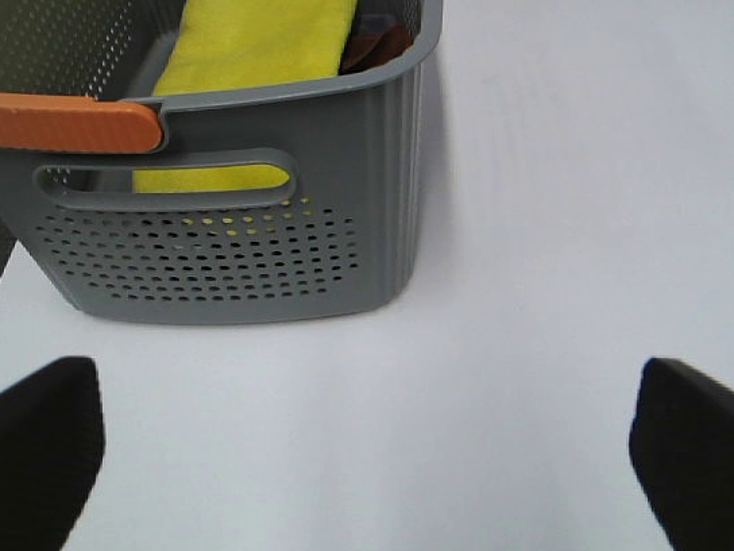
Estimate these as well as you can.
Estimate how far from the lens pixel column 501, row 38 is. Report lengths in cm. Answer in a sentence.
Seen from the camera, pixel column 501, row 38 lies at a depth of 56.1 centimeters.

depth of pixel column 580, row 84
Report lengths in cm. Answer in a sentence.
Measured from the camera, pixel column 580, row 84 is 51.8 centimeters away.

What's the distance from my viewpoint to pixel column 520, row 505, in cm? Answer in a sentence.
Pixel column 520, row 505 appears at a camera distance of 34.0 centimeters.

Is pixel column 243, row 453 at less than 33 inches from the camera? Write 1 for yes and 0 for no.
1

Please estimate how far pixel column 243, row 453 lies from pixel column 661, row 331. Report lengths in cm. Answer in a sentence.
A straight line from pixel column 243, row 453 to pixel column 661, row 331 would be 24.5 centimeters long.

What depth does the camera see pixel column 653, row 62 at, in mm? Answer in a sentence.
From where the picture was taken, pixel column 653, row 62 is about 528 millimeters away.

